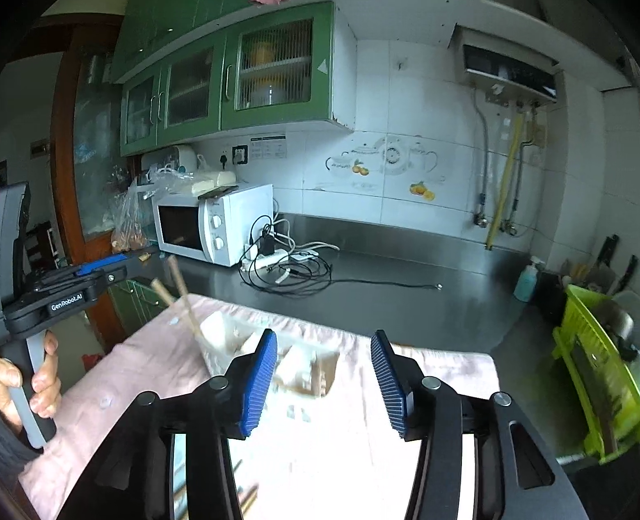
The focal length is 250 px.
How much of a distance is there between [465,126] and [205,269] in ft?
3.53

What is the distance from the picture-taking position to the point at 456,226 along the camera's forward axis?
868 millimetres

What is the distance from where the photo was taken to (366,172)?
0.92 meters

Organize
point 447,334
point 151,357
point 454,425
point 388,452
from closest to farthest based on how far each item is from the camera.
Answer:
point 454,425, point 388,452, point 151,357, point 447,334

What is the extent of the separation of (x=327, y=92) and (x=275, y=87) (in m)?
0.27

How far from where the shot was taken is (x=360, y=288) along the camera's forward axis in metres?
0.75

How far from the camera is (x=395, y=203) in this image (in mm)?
925

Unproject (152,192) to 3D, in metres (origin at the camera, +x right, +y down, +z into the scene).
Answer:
(-0.672, -0.281, 0.826)

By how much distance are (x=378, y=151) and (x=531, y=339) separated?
817mm

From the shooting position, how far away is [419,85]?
2.332 ft

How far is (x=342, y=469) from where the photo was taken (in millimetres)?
252

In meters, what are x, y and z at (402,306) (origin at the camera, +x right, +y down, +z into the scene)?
(0.226, 0.126, 0.660)

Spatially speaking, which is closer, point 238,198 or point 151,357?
point 151,357

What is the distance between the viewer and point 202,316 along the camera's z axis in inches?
22.03

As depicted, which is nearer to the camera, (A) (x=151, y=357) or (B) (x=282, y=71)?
(A) (x=151, y=357)

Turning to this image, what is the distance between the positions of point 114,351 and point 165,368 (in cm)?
16.3

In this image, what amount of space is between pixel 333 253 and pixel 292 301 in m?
0.37

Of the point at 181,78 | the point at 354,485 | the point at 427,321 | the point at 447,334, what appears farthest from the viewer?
the point at 181,78

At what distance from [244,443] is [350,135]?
97.4 centimetres

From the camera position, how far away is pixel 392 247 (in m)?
0.97

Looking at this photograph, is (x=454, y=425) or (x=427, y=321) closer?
(x=454, y=425)

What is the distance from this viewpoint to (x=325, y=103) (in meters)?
0.57

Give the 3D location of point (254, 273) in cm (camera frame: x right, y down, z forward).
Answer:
(-21.5, 4.4, 80.7)
